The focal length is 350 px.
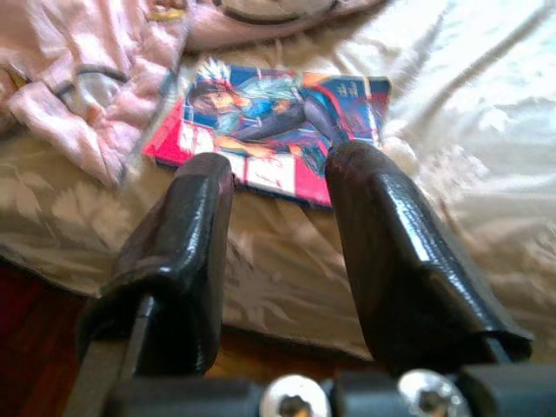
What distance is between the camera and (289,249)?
11.90 inches

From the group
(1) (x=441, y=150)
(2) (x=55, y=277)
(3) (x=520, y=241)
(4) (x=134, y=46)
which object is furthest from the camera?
(2) (x=55, y=277)

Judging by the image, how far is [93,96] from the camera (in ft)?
1.188

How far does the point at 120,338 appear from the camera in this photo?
0.065m

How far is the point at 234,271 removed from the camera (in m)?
0.334

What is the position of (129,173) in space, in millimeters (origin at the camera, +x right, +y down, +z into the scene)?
(-149, -31, 348)

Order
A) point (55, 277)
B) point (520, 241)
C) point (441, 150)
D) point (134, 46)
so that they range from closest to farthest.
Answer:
point (520, 241), point (441, 150), point (134, 46), point (55, 277)

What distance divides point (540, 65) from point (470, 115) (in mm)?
111

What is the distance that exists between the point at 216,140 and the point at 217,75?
10.0 cm

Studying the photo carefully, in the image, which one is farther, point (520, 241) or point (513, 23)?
point (513, 23)

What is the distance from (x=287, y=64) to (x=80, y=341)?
15.58 inches

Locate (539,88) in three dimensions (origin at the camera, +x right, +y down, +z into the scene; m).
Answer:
(0.261, -0.117, 0.348)

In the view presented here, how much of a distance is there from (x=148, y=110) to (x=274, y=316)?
0.270 meters

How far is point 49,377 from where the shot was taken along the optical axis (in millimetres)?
697

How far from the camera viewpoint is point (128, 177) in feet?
1.137

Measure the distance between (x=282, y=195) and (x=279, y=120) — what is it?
87 millimetres

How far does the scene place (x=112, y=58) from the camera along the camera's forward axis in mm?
379

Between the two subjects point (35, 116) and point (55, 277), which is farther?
point (55, 277)

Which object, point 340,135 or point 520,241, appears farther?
point 340,135

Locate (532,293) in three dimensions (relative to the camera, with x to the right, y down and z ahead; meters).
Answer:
(0.197, 0.069, 0.269)

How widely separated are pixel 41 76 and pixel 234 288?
29.8 cm

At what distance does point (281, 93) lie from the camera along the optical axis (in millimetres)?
363

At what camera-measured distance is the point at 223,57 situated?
0.427 meters
